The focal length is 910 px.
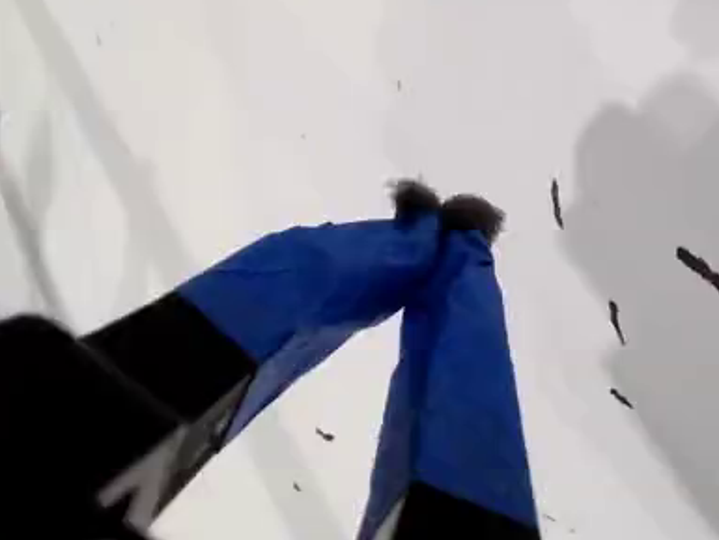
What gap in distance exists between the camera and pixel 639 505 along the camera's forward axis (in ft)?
0.637

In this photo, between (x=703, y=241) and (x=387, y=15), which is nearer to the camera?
(x=703, y=241)

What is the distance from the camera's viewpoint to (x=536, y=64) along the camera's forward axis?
0.203 meters

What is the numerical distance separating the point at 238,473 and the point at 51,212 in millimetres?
255

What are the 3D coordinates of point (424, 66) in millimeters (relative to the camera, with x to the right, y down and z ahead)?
(17, -52, 234)

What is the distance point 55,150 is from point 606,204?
40.3cm

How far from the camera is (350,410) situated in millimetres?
282

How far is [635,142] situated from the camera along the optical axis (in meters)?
0.183

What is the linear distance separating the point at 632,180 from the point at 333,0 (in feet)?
0.390

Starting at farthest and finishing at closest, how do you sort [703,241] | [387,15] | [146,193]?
[146,193] → [387,15] → [703,241]

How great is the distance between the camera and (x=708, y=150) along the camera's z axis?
0.168 meters

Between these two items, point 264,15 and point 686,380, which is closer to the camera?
point 686,380

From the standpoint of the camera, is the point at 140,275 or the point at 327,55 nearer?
the point at 327,55

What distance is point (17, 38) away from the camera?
0.556 meters

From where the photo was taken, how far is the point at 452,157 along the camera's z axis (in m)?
0.230

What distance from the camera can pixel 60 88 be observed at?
19.84 inches

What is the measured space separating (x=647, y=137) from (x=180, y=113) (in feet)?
0.768

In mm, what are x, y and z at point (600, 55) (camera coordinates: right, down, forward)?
(50, -44, 187)

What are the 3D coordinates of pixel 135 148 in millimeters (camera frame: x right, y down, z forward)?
(-100, -54, 422)

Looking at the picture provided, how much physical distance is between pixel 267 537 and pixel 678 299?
211 mm

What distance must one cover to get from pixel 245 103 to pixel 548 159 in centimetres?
14.8

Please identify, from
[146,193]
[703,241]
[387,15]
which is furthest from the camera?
[146,193]

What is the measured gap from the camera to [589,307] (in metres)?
0.199
